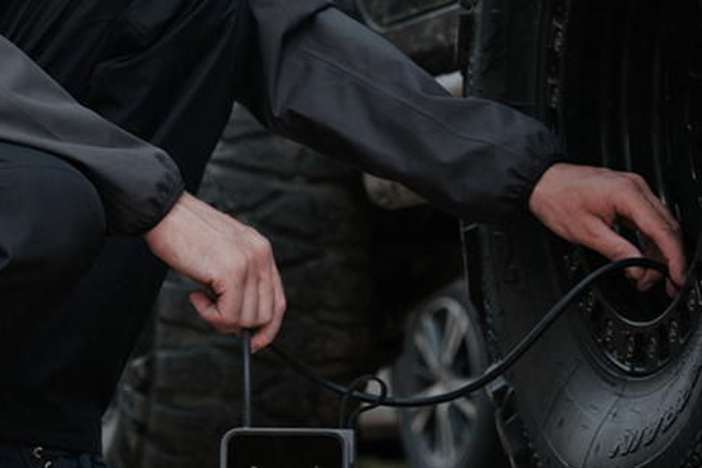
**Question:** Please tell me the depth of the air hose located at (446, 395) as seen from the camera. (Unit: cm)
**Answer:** 178.4 cm.

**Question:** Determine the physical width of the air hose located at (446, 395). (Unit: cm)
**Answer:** 0.9 cm.

